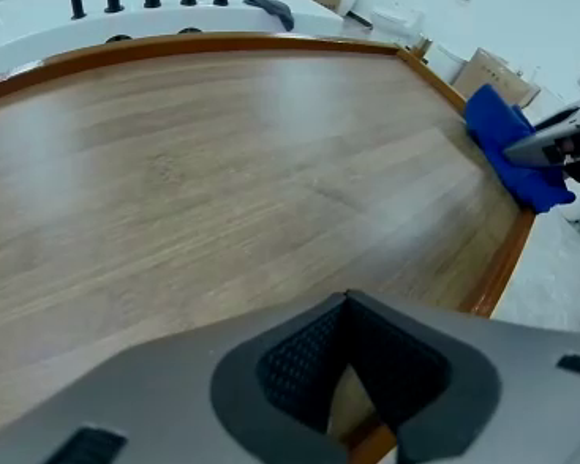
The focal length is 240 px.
Question: The spot at column 408, row 27 is how far from the camera? Give it in cm. Round it. Return JSON.
Answer: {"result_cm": 180}

Question: Which is more close to camera, the spot at column 346, row 35 or the spot at column 463, row 78? Return JSON.
Answer: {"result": "spot at column 463, row 78"}

Question: Can you tell if the spot at column 416, row 198 is more than 10 cm away from the camera? Return JSON.
Answer: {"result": true}

